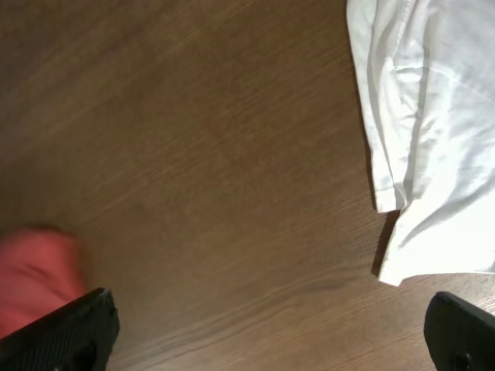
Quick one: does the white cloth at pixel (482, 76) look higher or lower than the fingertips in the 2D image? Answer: higher
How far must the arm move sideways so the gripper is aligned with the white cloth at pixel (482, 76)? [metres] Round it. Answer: 0.18 metres to the right
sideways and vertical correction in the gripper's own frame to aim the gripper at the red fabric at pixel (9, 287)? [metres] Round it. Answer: 0.29 metres to the left, 0.19 metres down
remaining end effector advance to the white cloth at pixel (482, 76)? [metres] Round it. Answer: 0.23 metres
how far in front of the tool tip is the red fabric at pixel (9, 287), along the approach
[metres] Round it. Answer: 0.22 metres
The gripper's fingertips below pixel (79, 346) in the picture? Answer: no
